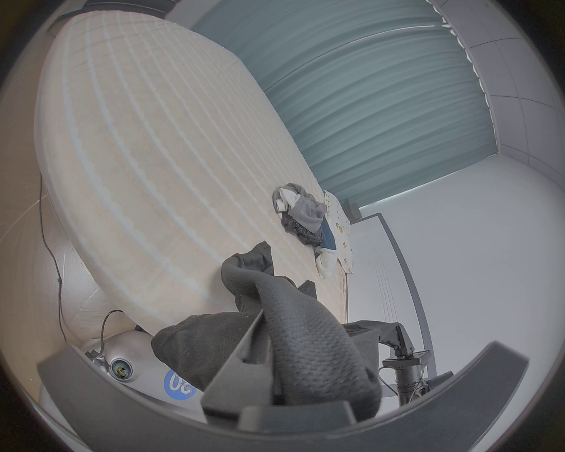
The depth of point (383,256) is 98 cm.
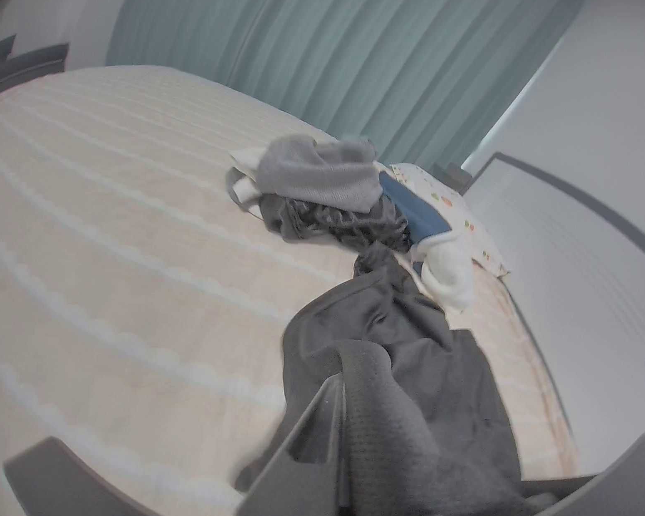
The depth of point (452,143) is 124 cm.
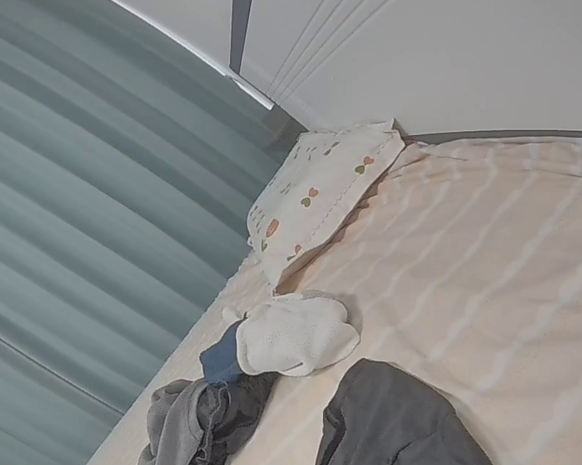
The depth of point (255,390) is 56 cm.
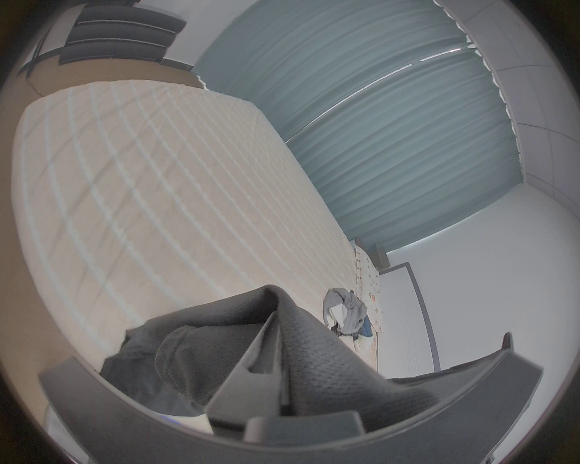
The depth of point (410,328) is 87 cm.
